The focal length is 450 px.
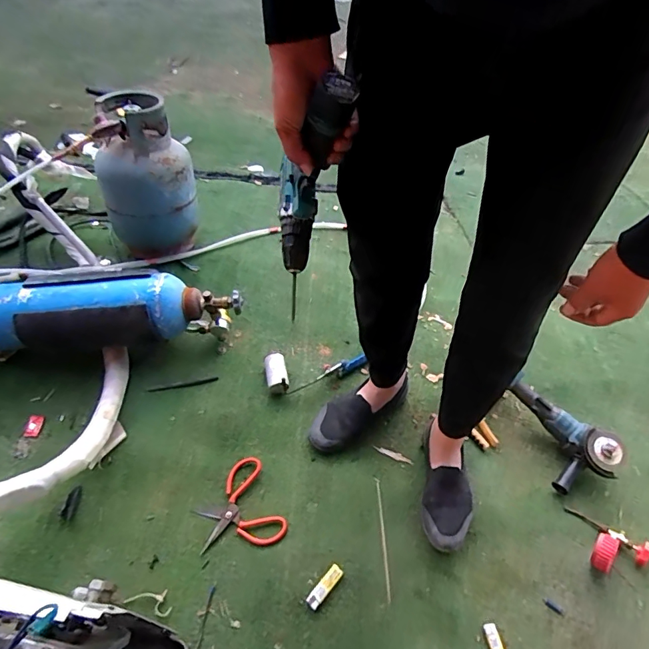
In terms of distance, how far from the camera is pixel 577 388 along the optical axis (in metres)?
1.172

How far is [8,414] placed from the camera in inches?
41.34

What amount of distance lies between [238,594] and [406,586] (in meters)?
0.321

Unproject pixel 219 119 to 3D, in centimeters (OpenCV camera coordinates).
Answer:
(-44.4, -86.6, 190.5)

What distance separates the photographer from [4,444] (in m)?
1.019

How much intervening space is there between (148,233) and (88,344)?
0.342 meters

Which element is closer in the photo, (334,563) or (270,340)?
(334,563)

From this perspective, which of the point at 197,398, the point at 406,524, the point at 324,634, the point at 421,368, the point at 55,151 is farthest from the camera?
the point at 55,151

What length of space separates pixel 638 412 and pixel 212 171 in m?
1.541

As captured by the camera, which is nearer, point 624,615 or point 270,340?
point 624,615

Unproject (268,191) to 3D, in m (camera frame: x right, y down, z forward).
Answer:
(-0.206, -0.487, 1.651)

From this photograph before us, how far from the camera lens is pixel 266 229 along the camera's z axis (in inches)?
58.43

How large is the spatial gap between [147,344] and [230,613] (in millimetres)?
630

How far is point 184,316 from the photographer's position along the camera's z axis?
1.060 metres

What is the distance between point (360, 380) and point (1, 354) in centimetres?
89.6

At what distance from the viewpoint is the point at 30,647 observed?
426mm

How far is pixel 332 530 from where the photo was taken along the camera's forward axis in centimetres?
91.4

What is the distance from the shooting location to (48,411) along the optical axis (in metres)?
1.056

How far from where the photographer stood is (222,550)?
0.888 meters

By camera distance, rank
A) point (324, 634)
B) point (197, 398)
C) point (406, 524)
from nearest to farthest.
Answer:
point (324, 634) < point (406, 524) < point (197, 398)

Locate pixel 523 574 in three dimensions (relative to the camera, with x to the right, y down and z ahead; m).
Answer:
(0.401, 0.504, 0.908)

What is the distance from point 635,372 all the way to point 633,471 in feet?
0.974

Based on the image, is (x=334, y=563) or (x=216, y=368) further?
(x=216, y=368)
